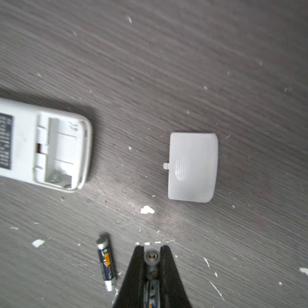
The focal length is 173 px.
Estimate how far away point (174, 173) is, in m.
0.130
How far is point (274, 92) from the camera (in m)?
0.119
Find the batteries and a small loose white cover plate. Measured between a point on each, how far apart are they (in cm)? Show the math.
Batteries: at (106, 264), depth ~ 14.4 cm
Small loose white cover plate: at (192, 166), depth ~ 12.7 cm
Difference in the image plane ~ 10.2 cm
Depth difference = 14.4 - 12.7 = 1.7 cm
Total distance = sqrt(difference in the image plane**2 + depth difference**2) = sqrt(10.2**2 + 1.7**2) = 10.3 cm
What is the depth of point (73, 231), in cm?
15.2
